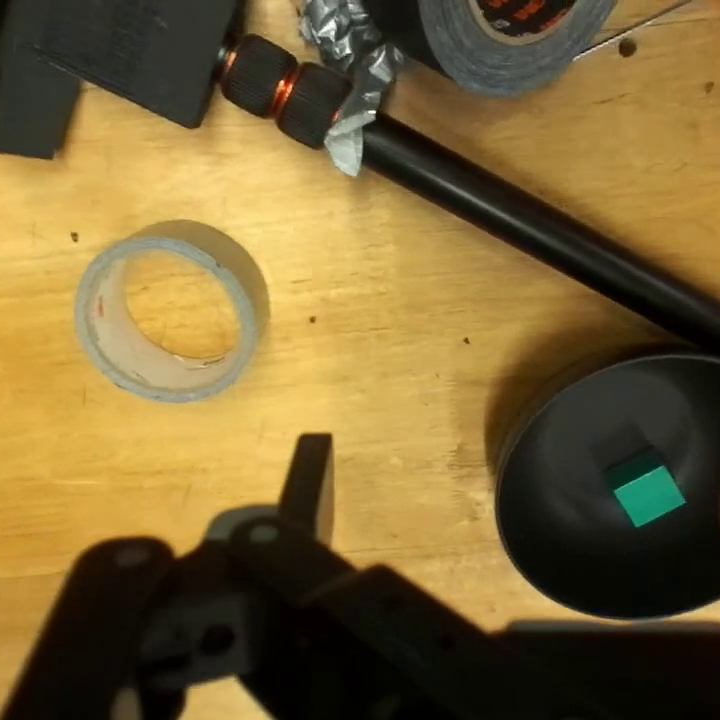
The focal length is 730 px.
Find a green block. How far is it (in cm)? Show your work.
Pixel: (643, 483)
Endpoints: (629, 459), (660, 516)
Size in the image = sqrt((660 - 629)^2 + (516 - 459)^2) = 65 px
Real size ≈ 3.8 cm
Depth = focal length * real size / size in the image = 730 * 3.8 / 65 = 42.7 cm
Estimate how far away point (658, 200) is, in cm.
40.8
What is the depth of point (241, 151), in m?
0.400
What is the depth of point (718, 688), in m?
0.086
